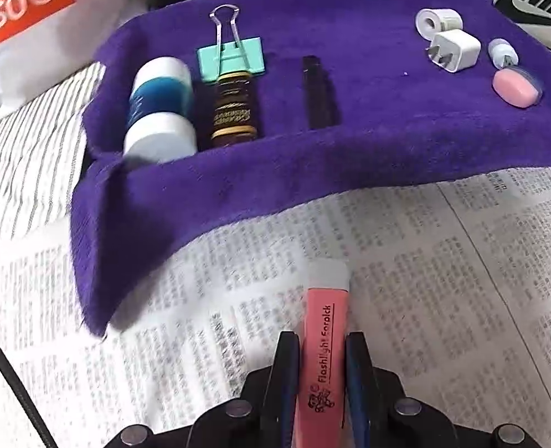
the blue-and-white bottle @ (160, 104) or the dark tube @ (234, 109) farther away = The dark tube
depth reading for the teal binder clip @ (231, 54) = 205 millimeters
depth of the pink case @ (514, 87) = 178 millimeters
the white charger @ (456, 48) depth (from camera) = 193 millimeters
the black stick @ (318, 98) distance from viewpoint = 168 millimeters
depth to the pink tube @ (324, 359) = 108 millimeters
camera depth of point (86, 39) = 245 millimeters
range point (549, 109) to point (86, 39) = 393 millimeters
